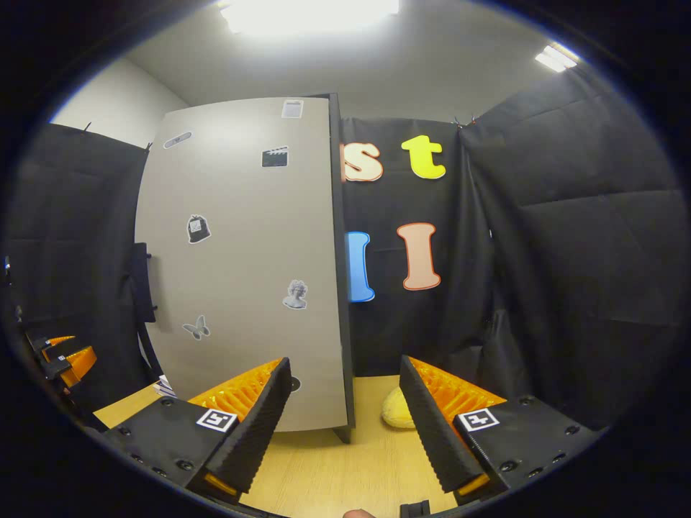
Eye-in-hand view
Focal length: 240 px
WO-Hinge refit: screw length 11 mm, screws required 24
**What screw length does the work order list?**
The listed screw length is 11 mm.

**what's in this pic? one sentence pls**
A fisheye view of a gripper in front of a sticker-covered grey panel, with black curtains and coloured letters behind it.

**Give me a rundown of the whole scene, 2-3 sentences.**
A two-fingered gripper with orange inserts and black-and-white markers faces a large grey panel with a dark handle and small grey stickers. Behind it, black curtains carry colourful cut-out letters, and a yellow object sits on a light wood surface below. Bright ceiling lights are visible at the top.

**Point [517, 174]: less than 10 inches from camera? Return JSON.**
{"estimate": false}

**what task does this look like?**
Possibly opening a door

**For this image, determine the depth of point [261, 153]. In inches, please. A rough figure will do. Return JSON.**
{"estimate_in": 14}

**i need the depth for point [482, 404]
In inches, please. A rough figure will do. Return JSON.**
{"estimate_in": 3}

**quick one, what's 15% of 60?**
9

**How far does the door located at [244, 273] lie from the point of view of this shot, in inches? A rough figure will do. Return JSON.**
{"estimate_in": 14}

